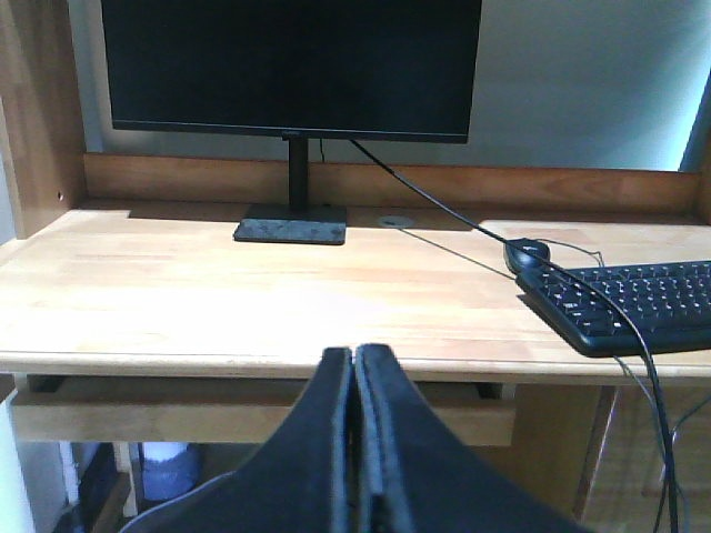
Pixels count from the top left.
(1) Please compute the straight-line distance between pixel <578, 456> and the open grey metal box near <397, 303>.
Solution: I can't tell, because I don't see any open grey metal box.
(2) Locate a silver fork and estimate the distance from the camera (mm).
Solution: There isn't a silver fork in this view.
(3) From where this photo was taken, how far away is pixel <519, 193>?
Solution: The depth is 1061 mm.
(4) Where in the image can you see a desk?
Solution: <223, 301>
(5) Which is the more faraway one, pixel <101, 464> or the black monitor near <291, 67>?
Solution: Pixel <101, 464> is more distant.
